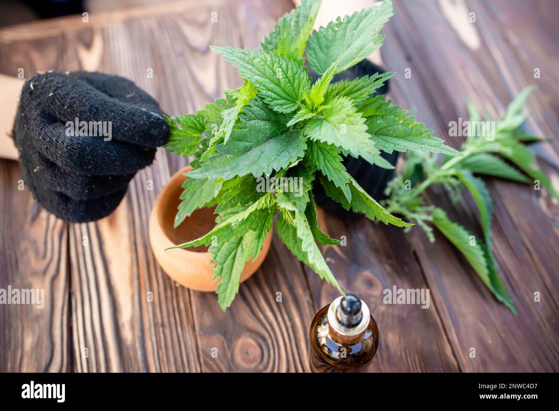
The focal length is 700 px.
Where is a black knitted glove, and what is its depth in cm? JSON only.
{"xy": [359, 165], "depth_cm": 49.0}
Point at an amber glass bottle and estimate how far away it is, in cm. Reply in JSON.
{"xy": [342, 336], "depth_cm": 41.8}
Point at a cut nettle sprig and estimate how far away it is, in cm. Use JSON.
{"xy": [462, 177], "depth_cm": 53.2}
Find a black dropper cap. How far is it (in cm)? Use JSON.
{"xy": [350, 311], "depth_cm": 40.3}
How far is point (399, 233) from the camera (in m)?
0.546
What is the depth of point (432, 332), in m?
0.506
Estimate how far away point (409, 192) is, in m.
0.548
